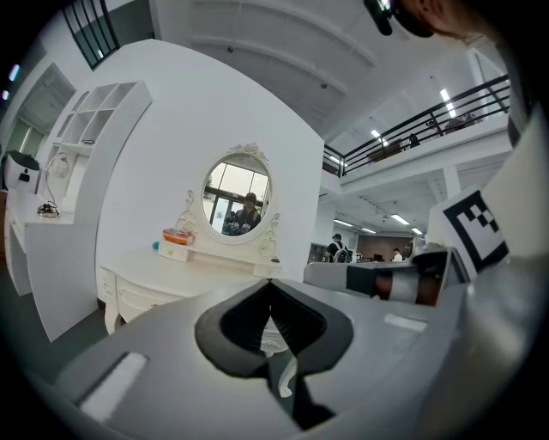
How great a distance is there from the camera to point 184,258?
0.609 m

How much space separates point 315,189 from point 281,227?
0.464 m

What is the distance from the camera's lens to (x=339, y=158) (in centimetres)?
328.1

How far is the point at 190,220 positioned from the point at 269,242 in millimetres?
531

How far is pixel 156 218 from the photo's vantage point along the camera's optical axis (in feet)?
2.190

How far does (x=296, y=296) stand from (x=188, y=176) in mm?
915

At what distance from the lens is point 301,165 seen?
1.012 metres

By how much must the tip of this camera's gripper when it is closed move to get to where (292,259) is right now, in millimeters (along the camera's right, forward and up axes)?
(153, 831, -253)

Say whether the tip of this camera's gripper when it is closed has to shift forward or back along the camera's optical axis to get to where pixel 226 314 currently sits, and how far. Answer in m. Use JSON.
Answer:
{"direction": "back", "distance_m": 0.052}

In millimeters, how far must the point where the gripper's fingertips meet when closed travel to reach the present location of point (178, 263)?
684

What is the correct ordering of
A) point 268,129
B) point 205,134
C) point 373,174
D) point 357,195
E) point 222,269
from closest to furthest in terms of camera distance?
1. point 222,269
2. point 205,134
3. point 268,129
4. point 373,174
5. point 357,195

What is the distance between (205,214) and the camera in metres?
0.782

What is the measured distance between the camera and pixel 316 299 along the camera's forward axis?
0.069 metres

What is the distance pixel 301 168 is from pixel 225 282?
958 mm

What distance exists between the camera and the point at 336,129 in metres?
3.511

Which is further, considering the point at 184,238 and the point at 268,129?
the point at 268,129

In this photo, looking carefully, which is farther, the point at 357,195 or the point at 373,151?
the point at 357,195

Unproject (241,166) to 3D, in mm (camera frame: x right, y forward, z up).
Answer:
(-207, 872, 370)

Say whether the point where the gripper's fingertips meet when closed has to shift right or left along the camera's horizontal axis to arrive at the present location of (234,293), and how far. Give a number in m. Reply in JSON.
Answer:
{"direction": "left", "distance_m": 0.032}

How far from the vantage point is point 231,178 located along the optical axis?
84.8 centimetres

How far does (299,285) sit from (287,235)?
0.838 metres

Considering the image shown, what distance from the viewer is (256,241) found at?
838 millimetres

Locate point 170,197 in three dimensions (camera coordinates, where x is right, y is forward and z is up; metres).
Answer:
(-0.637, 0.698, 0.134)

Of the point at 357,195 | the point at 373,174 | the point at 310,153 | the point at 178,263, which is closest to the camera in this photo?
the point at 178,263

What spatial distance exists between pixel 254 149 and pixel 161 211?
748mm

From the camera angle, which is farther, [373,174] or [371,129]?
[371,129]

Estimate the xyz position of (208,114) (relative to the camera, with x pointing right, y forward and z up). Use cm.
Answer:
(-48.9, 79.3, 81.0)
